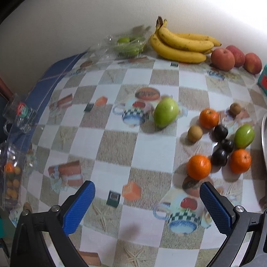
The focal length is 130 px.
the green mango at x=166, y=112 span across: 3.7 cm
